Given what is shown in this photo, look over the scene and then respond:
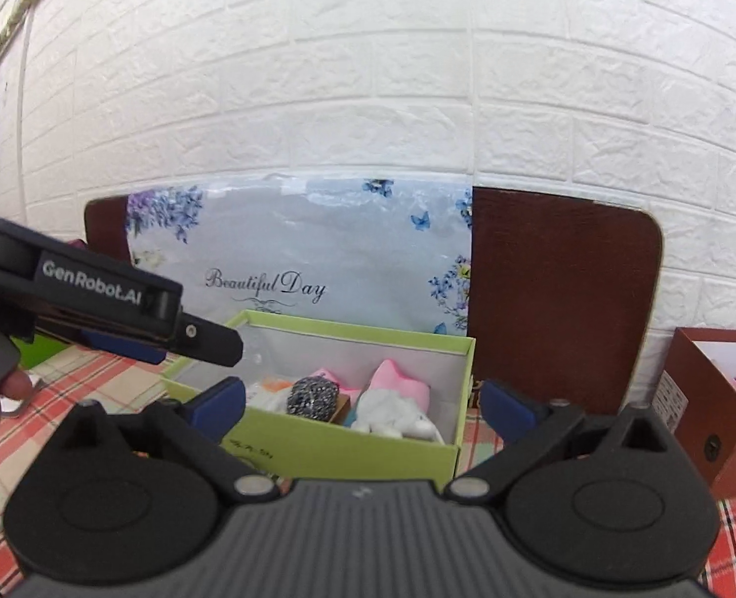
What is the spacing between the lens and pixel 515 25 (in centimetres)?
27.0

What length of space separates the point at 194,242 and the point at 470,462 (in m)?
0.41

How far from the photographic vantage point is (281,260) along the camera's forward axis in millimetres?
406

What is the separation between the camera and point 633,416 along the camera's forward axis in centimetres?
7.3

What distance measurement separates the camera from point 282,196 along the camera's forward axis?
1.249 ft

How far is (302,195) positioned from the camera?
0.37 metres

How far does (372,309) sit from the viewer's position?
39.5 centimetres

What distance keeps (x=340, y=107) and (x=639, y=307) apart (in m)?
0.38

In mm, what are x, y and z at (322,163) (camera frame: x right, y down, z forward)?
(-49, -147, 381)

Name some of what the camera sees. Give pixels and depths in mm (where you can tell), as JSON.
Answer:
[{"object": "green box", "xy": [341, 452], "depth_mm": 262}, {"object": "steel wool scrubber", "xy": [312, 398], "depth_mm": 319}, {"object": "brown open box", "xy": [706, 405]}, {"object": "white plush toy", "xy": [393, 405], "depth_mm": 318}]

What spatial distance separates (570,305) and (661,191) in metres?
0.17

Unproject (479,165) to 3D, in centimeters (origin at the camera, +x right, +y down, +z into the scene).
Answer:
(11.1, -13.2, 33.7)

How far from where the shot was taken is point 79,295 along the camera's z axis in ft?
0.26

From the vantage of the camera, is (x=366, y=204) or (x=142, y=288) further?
(x=366, y=204)

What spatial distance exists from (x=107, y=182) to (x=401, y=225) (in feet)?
1.64

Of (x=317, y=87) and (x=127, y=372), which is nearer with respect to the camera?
(x=317, y=87)

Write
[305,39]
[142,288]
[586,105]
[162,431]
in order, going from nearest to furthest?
[162,431]
[142,288]
[586,105]
[305,39]

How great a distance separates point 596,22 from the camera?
240 mm
